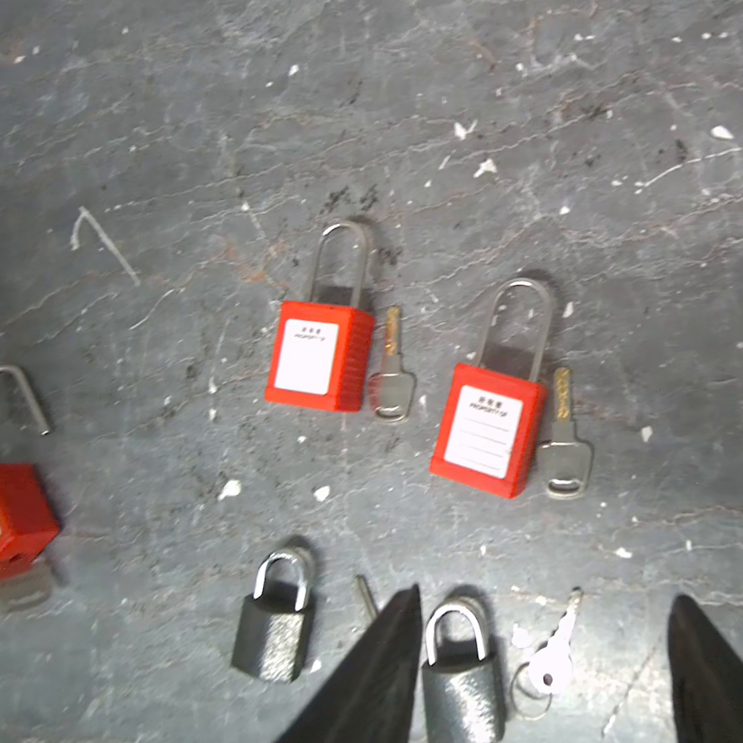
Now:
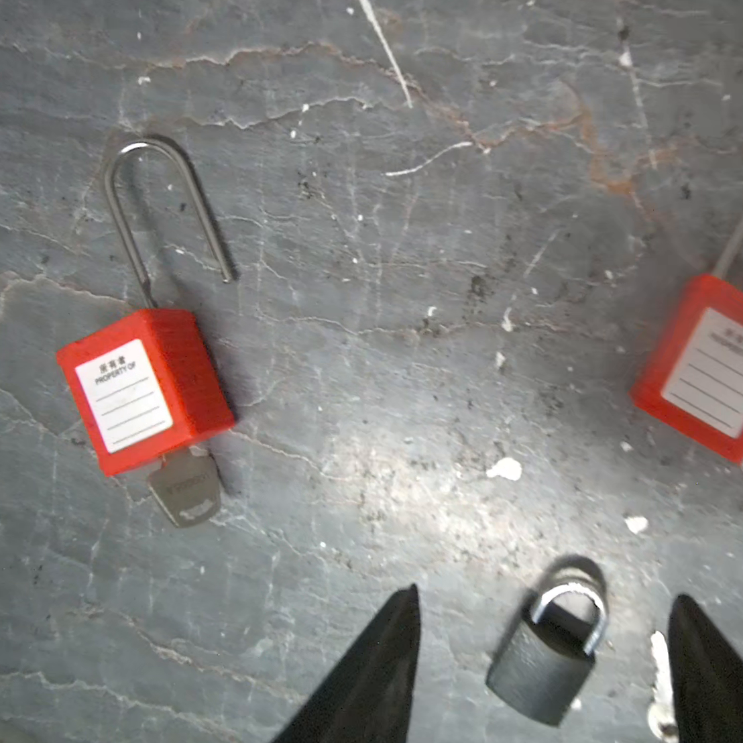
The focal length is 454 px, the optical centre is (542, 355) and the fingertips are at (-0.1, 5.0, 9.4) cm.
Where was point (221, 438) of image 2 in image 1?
[53, 545]
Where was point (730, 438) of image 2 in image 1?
[323, 396]
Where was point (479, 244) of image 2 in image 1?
[188, 345]
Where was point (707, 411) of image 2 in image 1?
[306, 385]
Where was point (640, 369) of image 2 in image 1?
[269, 377]
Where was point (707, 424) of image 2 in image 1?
[308, 393]
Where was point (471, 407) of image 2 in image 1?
[201, 454]
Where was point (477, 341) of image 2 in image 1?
[197, 407]
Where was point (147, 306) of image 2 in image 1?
out of view
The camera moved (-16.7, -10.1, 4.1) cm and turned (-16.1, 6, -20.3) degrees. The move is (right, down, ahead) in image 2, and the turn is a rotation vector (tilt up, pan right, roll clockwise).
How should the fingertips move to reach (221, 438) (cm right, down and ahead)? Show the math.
In image 1: (53, 545)
Lens distortion: small
Without the rotation = (53, 545) rotated by (16.1, -6, 20.3) degrees = (-66, 221)
Shift in x = -66 - 221 = -287 px
Pixels from centre = -66 - 542 = -608 px
Depth = (focal length * move right - pixels from centre * move ahead) / shift = (454 * (-16.7) - (-608) * 4.1) / (-287) = (-7581.8 - (-2492.8)) / (-287) = -5089 / (-287) = 17.7 cm
Right of the camera ~ -12.5 cm
Down from the camera ~ 3.0 cm
Offset = (right, down, depth) - fingertips = (-12.5, 3.0, 17.7) - (-0.1, 5.0, 9.4) = (-12.4, -2.0, 8.3) cm
Between the fingers? no
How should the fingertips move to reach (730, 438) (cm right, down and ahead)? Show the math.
In image 1: (323, 396)
Lens distortion: small
Without the rotation = (323, 396) rotated by (16.1, -6, 20.3) degrees = (274, 172)
Shift in x = 274 - 730 = -456 px
Pixels from centre = 274 - 542 = -268 px
Depth = (focal length * move right - pixels from centre * move ahead) / shift = (454 * (-16.7) - (-268) * 4.1) / (-456) = (-7581.8 - (-1098.8)) / (-456) = -6483 / (-456) = 14.2 cm
Right of the camera = (x - centre x) * depth / focal length = (730 - 542) * 14.2 / 454 = 5.9 cm
Down from the camera = (y - centre y) * depth / focal length = (438 - 355) * 14.2 / 454 = 2.6 cm
Offset = (right, down, depth) - fingertips = (5.9, 2.6, 14.2) - (-0.1, 5.0, 9.4) = (6.0, -2.4, 4.8) cm
Between the fingers? no
